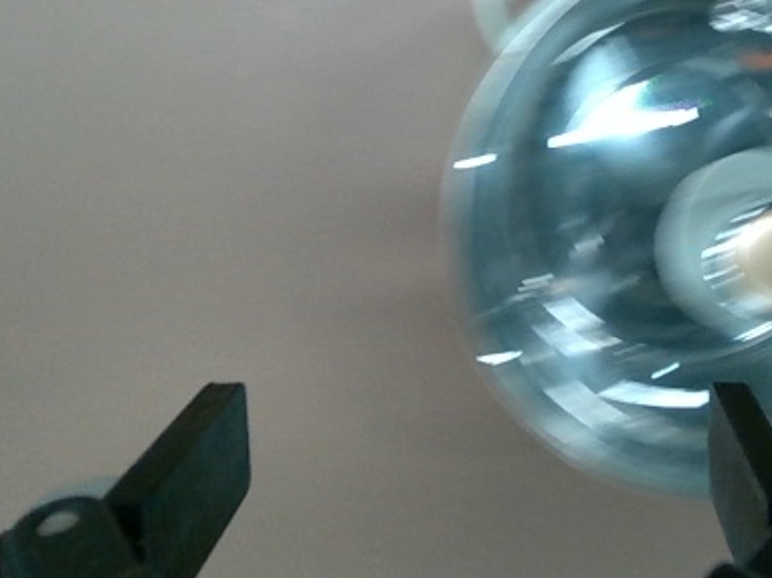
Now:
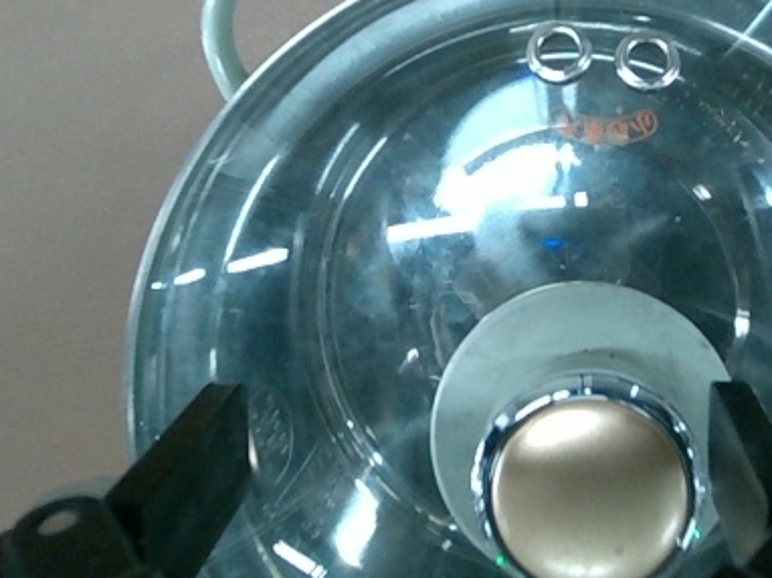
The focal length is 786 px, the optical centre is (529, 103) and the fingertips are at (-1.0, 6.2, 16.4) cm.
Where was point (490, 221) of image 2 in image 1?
[697, 114]
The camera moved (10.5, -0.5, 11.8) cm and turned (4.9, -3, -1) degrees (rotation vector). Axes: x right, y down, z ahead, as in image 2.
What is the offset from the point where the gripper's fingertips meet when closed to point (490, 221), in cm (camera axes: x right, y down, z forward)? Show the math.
In image 1: (697, 114)
Lens distortion: small
With the camera's turn undone = (697, 114) rotated by (-4.9, 3, 1) degrees = (741, 185)
Disparity in x = 741 - 490 = 251 px
Pixels from centre = 741 - 529 = 212 px
Depth = (focal length * move right - pixels from centre * move ahead) / disparity = (786 * 10.5 - 212 * 11.8) / 251 = (8253 - 2501.6) / 251 = 5751.4 / 251 = 22.9 cm
Right of the camera = (x - centre x) * depth / focal length = (490 - 529) * 22.9 / 786 = -1.1 cm
Down from the camera = (y - centre y) * depth / focal length = (221 - 103) * 22.9 / 786 = 3.4 cm
Offset = (right, down, depth) - fingertips = (-1.1, 3.4, 22.9) - (-1.0, 6.2, 16.4) = (-0.1, -2.8, 6.5) cm
Between the fingers? no
